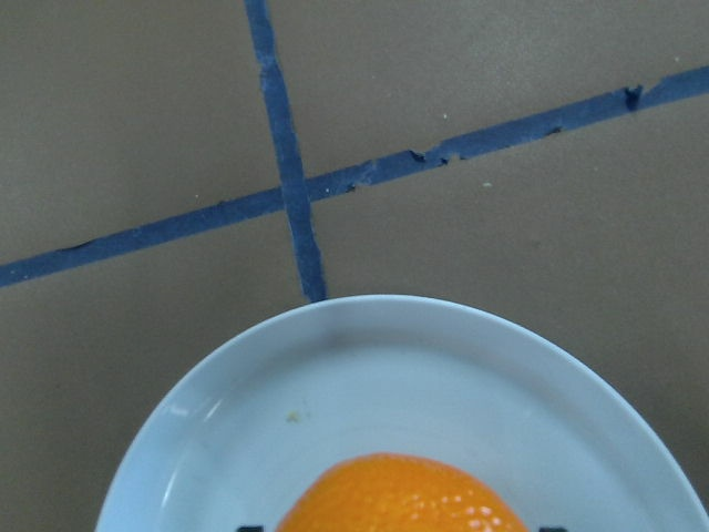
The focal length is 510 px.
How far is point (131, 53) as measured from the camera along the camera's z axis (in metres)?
0.230

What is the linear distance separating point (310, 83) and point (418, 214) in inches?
2.83

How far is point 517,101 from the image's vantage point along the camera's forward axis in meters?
0.190

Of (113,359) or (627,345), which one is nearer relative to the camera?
(627,345)

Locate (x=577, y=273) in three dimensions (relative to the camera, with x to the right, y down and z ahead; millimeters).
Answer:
(75, 3, 172)

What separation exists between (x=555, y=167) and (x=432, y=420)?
0.098m

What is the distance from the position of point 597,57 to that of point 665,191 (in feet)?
0.183

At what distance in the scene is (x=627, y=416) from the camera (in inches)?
5.59

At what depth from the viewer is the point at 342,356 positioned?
6.91 inches

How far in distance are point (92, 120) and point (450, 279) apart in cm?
17.1

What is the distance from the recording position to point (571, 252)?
17.5cm

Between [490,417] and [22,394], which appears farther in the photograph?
[22,394]

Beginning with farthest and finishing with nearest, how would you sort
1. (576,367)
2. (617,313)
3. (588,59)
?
(588,59), (617,313), (576,367)

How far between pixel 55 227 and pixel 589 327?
21.3 cm

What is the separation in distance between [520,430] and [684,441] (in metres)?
0.049

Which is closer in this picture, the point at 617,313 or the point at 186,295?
the point at 617,313

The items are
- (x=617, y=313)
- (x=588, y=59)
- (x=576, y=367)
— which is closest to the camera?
(x=576, y=367)

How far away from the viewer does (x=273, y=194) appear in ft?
0.660

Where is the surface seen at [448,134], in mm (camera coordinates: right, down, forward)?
(35, -49, 192)

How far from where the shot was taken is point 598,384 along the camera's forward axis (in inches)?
5.70

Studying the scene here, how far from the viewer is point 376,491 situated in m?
0.136

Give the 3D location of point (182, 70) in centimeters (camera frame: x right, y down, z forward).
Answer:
(-7.5, -8.4, 22.2)

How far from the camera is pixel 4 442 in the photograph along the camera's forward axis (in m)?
0.201
